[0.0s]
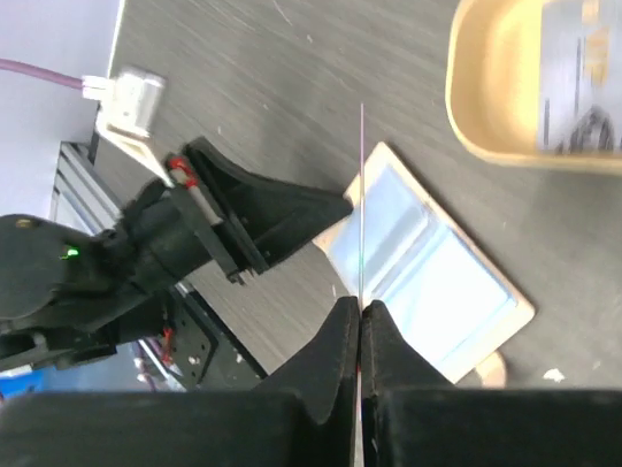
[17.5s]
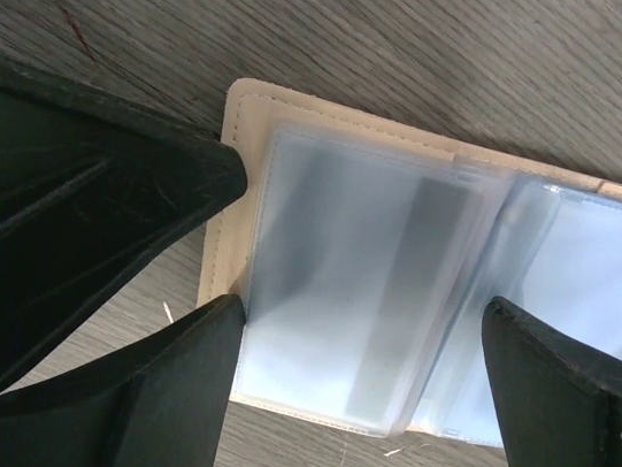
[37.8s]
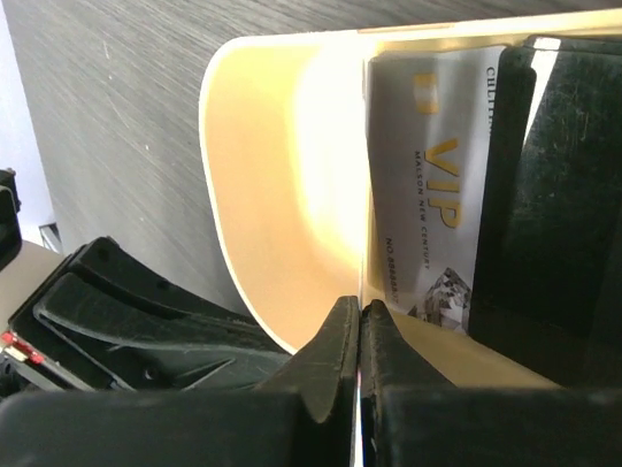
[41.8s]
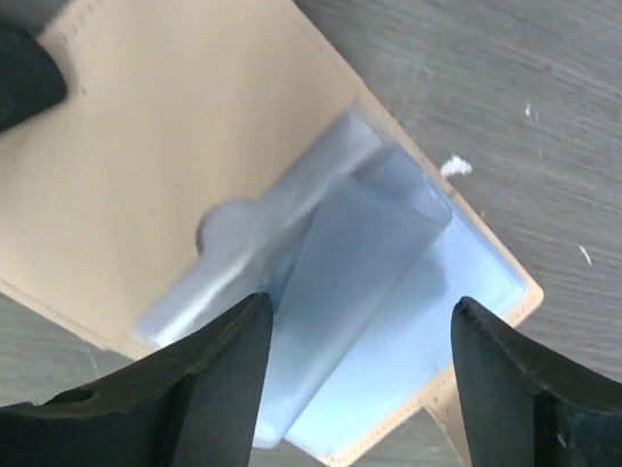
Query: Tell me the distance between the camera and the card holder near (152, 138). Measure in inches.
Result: Somewhere near 5.1 inches.
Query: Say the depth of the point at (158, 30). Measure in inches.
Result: Its depth is about 4.7 inches.
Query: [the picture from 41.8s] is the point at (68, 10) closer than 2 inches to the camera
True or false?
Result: False
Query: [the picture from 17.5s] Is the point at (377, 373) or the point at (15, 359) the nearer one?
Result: The point at (15, 359) is closer.
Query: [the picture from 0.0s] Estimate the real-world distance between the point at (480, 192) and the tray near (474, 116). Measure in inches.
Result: The distance is about 2.0 inches.
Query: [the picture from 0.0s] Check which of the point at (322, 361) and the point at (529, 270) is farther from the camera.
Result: I think the point at (529, 270).
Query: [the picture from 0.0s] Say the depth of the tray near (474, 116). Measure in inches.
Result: 11.1 inches, roughly.
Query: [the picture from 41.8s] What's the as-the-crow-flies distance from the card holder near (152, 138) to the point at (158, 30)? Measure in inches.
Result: I'd say 1.0 inches.
